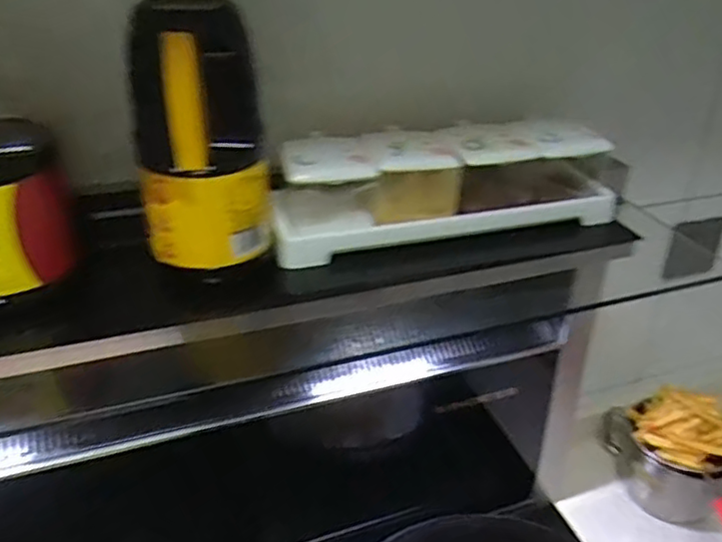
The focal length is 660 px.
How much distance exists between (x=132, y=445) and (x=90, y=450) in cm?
3.5

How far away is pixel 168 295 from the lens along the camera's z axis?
21.29 inches

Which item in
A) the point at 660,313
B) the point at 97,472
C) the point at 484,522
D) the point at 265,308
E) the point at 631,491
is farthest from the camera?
the point at 660,313

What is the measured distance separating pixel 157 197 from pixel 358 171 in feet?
0.49

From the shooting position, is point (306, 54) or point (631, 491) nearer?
point (306, 54)

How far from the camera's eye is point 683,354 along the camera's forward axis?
39.33 inches

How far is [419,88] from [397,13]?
71 mm

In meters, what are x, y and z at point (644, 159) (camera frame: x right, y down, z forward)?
(0.489, -0.193, 1.101)

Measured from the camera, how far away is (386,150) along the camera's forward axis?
1.750 ft

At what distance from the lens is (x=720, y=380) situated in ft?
3.30

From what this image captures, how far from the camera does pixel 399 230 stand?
0.53 m

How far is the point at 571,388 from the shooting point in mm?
816

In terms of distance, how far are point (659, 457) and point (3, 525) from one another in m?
0.77

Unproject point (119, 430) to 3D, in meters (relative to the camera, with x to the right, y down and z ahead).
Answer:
(-0.219, 0.145, 0.612)

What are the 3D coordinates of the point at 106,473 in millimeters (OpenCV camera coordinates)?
(-294, 235, 784)

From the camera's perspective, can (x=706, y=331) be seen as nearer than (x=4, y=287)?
No

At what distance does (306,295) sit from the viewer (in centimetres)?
56.5

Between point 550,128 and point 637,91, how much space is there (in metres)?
0.50

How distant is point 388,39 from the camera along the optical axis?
60.0cm

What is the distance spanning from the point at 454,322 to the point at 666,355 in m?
0.49

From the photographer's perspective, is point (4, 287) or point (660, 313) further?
point (660, 313)

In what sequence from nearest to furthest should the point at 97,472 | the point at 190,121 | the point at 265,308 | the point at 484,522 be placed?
the point at 190,121, the point at 265,308, the point at 484,522, the point at 97,472

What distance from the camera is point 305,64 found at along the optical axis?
0.61 m
